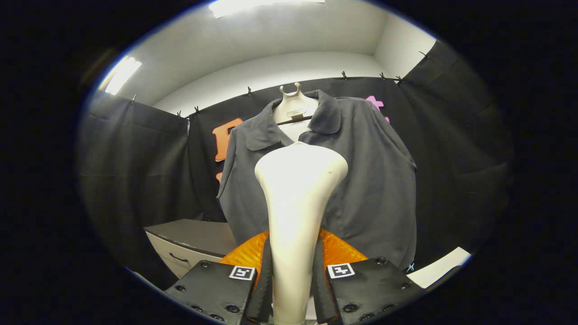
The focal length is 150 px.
If I drew a straight line from the dark grey collared shirt at column 370, row 180 to the cream garment steamer at column 298, row 194, how long would it be? Tell me briefly.
Close to 0.212 meters.
Taking depth into account, what's the distance between the point at column 314, row 122 and the point at column 379, row 192? Tell me briefly.
About 0.215 meters apart.
The point at column 209, row 228: how much farther than the cream garment steamer at column 298, row 194? Tell me briefly.
by 0.397 meters
Camera-to-dark grey collared shirt at column 370, row 180 range? Tell me briefly.
Depth: 0.266 meters.
What's the distance between the point at column 209, row 142 and the point at column 323, row 118? Tell me briefly.
Around 1.064 meters, point to point.
